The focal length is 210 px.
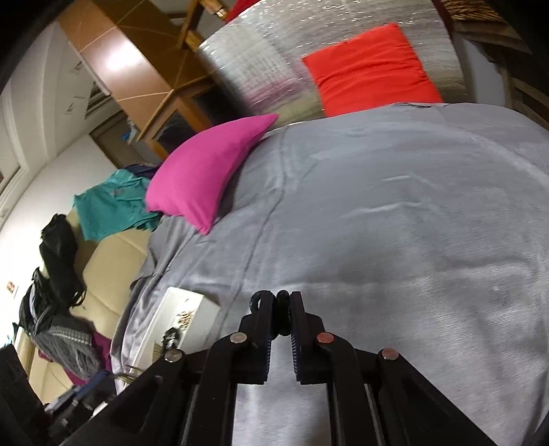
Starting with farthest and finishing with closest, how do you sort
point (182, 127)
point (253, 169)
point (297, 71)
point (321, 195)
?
point (182, 127) → point (297, 71) → point (253, 169) → point (321, 195)

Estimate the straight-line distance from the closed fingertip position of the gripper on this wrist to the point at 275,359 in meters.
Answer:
0.129

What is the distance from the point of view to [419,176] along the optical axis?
25.7 cm

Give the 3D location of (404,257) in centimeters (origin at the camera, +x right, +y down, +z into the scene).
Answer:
(13.8, 1.7, 20.2)

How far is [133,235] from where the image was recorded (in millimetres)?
671

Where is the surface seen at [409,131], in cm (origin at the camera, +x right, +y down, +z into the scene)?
(27.6, -23.2, 33.7)

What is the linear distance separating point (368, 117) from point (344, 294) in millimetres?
487

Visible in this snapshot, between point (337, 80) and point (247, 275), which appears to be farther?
point (337, 80)

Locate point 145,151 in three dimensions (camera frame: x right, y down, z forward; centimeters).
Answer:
(-275.9, -188.1, 345.7)

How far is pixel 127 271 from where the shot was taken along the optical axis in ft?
2.027

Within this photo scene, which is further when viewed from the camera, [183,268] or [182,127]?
[182,127]

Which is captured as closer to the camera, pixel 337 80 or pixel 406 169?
pixel 406 169

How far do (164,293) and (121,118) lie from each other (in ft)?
16.071

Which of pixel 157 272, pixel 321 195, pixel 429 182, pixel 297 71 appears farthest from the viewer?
pixel 297 71

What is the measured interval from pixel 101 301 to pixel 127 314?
0.144 metres

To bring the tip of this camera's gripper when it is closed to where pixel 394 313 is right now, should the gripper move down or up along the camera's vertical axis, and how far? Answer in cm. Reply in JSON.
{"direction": "down", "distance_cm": 3.2}

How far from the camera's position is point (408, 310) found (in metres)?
0.165

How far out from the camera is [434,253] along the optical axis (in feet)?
0.592

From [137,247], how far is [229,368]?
79.2 cm

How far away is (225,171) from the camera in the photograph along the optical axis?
500 millimetres

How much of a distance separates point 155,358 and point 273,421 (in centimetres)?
24.7

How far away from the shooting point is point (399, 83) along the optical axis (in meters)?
0.418

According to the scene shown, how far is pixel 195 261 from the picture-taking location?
0.464 metres

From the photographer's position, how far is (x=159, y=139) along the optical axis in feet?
2.885

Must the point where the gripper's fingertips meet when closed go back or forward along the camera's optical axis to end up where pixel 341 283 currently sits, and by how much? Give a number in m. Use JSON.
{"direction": "forward", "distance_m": 0.103}

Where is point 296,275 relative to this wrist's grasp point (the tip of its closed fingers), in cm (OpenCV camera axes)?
(2.3, 0.9, 15.3)

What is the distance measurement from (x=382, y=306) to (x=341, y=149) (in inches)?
14.96
